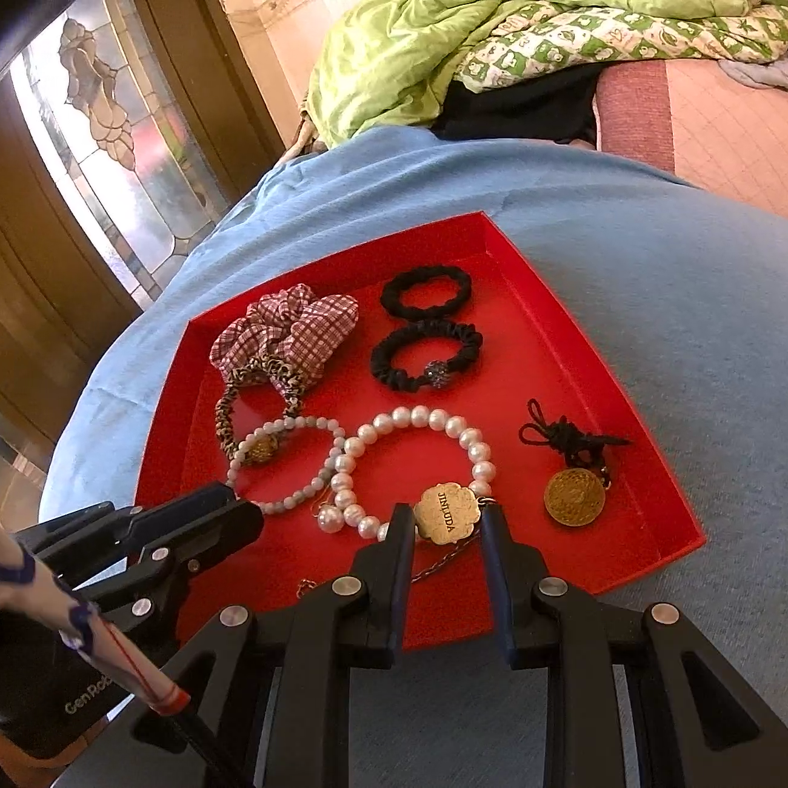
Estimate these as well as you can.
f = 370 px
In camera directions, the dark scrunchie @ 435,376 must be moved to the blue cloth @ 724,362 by 16.1 centimeters to the right, 1.0 centimeters up and 1.8 centimeters back.
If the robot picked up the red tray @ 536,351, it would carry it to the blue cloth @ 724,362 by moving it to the right in the frame.
